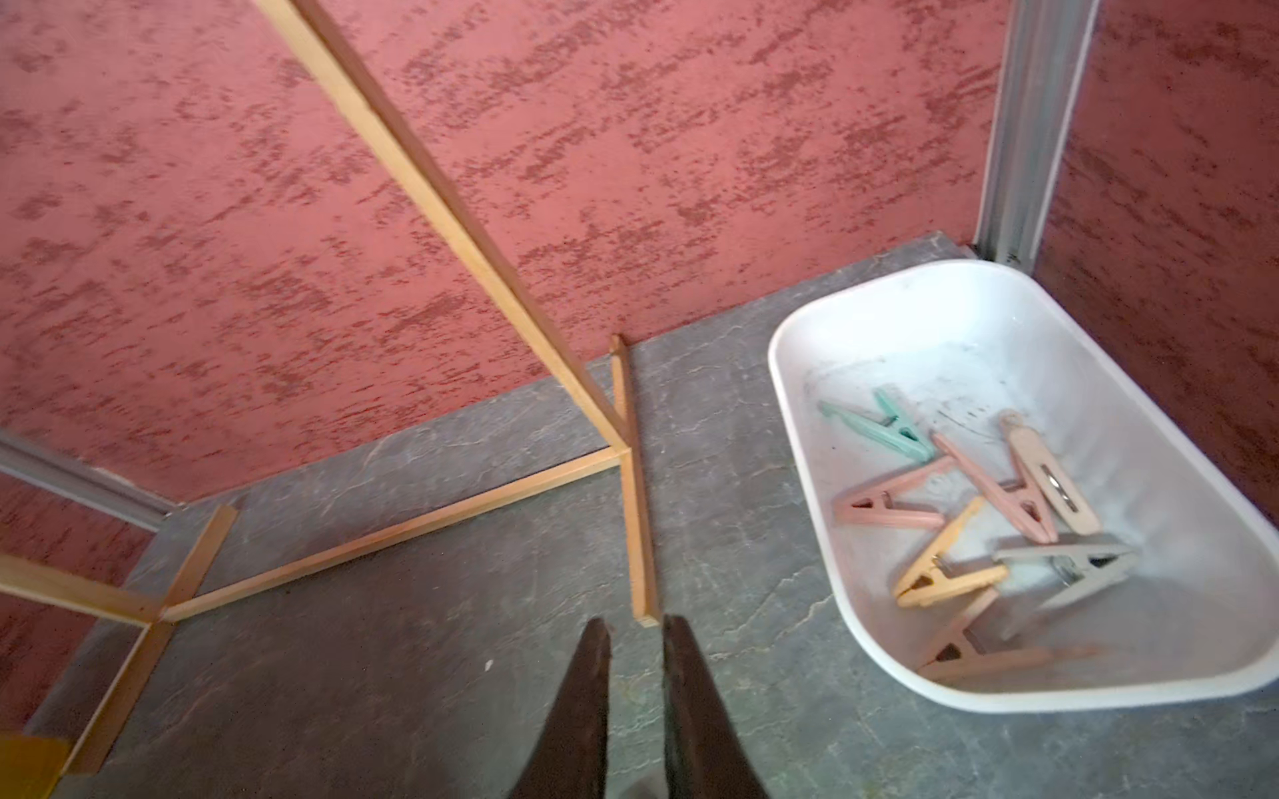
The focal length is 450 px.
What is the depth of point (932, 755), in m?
0.22
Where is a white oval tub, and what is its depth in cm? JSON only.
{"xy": [968, 324], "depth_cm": 32.5}
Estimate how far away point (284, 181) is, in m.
0.37
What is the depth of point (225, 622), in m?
0.51
